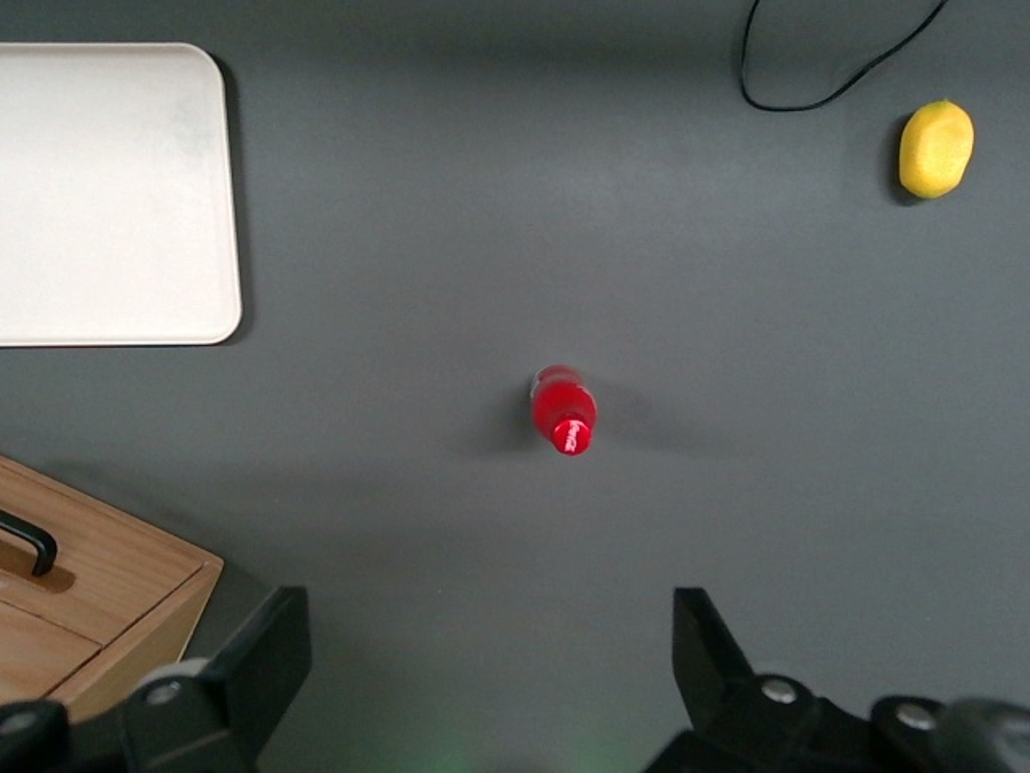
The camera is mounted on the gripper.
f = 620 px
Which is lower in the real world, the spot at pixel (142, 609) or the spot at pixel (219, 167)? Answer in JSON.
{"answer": "spot at pixel (219, 167)"}
